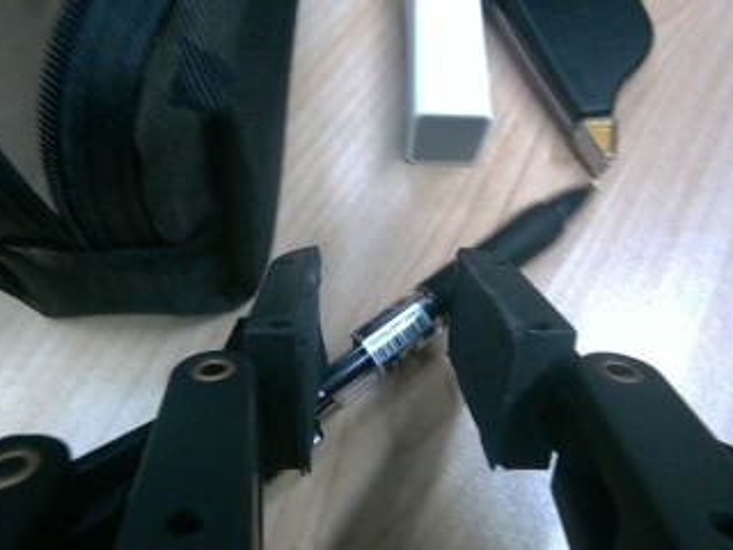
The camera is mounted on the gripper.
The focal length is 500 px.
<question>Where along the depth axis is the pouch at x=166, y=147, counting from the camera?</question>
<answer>Maybe 73 millimeters.</answer>
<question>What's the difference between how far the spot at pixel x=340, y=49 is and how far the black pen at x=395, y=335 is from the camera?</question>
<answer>Roughly 62 millimeters farther from the camera.</answer>
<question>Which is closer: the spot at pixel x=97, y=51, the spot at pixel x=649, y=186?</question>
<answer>That's the spot at pixel x=97, y=51.</answer>
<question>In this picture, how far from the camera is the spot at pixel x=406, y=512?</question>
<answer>About 100 millimeters from the camera.</answer>
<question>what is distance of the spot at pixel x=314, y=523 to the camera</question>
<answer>Estimated at 99 millimeters.</answer>
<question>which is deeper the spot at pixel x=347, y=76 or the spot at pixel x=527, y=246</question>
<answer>It would be the spot at pixel x=347, y=76.</answer>
